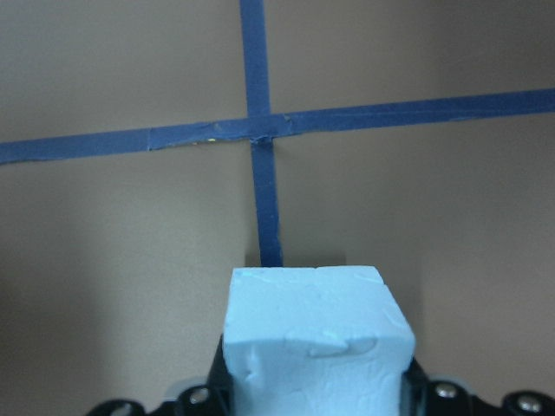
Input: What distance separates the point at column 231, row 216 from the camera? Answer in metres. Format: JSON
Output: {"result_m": 0.183}
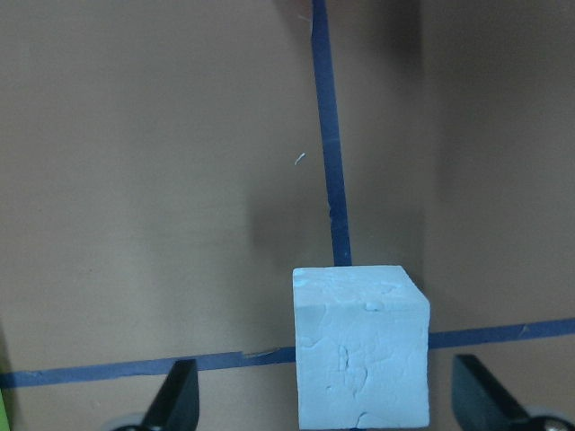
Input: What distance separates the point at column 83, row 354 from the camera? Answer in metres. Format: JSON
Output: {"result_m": 0.250}
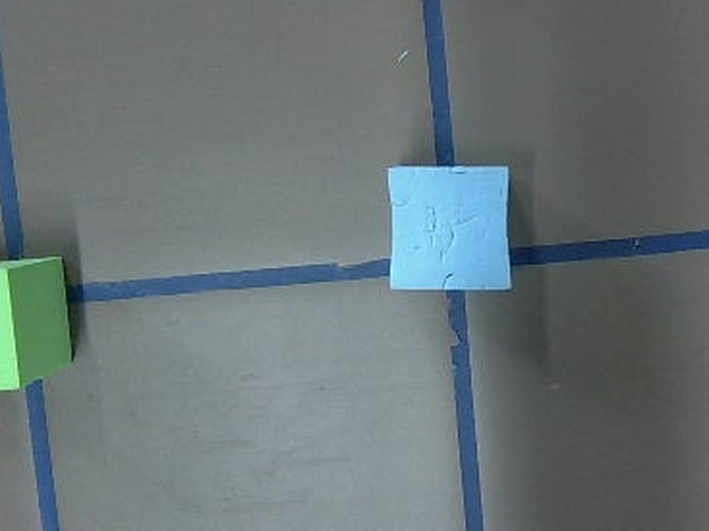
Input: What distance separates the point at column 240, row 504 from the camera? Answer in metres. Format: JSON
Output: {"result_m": 0.516}
